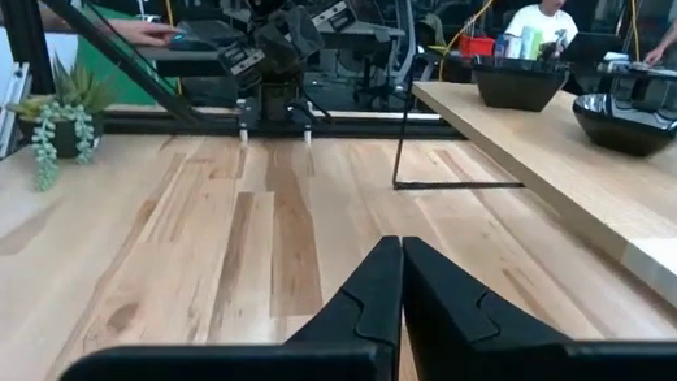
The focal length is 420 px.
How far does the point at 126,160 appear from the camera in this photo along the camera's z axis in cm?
60.6

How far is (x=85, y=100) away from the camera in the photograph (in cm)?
57.7

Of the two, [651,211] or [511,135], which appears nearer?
[651,211]

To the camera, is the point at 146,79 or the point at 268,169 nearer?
the point at 268,169

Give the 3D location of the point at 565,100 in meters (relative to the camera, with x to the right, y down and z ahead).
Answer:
(0.255, -0.101, 0.452)

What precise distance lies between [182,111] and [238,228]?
343mm

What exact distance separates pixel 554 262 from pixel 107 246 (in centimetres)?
44.5

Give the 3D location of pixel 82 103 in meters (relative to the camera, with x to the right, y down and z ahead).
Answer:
(-0.341, -0.117, 0.575)

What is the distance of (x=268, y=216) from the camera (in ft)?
1.592

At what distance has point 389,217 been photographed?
0.496 m

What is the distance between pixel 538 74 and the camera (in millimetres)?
364

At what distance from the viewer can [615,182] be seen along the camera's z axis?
0.241 metres

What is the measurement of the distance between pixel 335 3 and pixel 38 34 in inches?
17.68

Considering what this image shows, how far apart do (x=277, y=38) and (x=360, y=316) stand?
0.499 metres

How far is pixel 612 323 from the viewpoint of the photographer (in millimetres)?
344

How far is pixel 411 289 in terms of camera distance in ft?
0.281

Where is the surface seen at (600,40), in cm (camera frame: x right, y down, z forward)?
(175.6, -100.0, 266.0)

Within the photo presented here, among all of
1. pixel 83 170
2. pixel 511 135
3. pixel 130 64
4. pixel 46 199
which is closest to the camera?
pixel 511 135

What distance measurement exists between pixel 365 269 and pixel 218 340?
26.5 centimetres

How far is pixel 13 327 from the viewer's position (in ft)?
1.039

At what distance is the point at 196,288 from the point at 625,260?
1.030 ft

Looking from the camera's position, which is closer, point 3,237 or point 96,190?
point 3,237

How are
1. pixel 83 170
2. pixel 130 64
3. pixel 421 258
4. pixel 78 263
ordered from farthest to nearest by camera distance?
pixel 130 64
pixel 83 170
pixel 78 263
pixel 421 258
